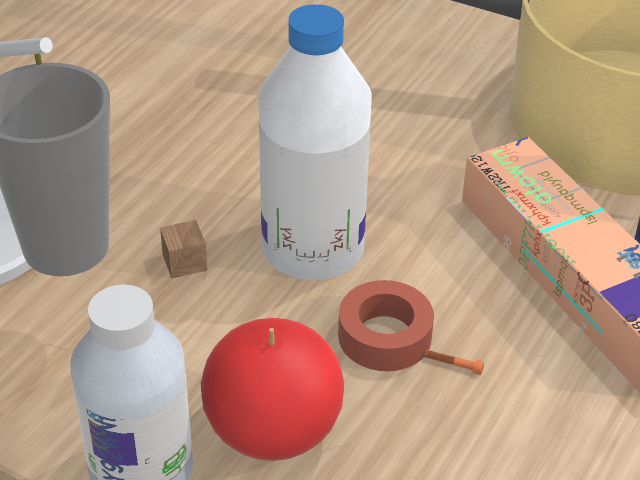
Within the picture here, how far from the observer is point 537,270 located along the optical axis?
785 millimetres

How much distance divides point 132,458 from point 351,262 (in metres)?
0.214

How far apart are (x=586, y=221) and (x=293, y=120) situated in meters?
0.193

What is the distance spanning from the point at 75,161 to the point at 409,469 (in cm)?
23.6

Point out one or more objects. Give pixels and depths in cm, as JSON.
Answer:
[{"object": "bottle", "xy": [314, 151], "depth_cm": 72.1}, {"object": "cube", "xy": [183, 248], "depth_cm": 77.5}]

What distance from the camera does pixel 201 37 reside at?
0.979 meters

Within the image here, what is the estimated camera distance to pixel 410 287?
2.489ft

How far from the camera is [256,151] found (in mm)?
880

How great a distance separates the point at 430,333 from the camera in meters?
0.739

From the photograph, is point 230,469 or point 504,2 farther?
point 504,2

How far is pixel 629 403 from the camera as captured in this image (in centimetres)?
72.1

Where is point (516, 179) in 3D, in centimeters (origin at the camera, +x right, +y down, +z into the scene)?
(12.2, -3.7, 80.3)

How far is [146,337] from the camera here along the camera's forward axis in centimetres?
60.5

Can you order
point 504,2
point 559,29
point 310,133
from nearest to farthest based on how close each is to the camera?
point 310,133, point 504,2, point 559,29

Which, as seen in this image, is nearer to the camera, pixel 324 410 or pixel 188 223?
pixel 324 410

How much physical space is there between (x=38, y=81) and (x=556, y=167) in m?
0.328

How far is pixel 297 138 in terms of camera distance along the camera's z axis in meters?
0.717

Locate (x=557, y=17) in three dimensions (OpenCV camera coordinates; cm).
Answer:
(17.0, -16.0, 93.1)
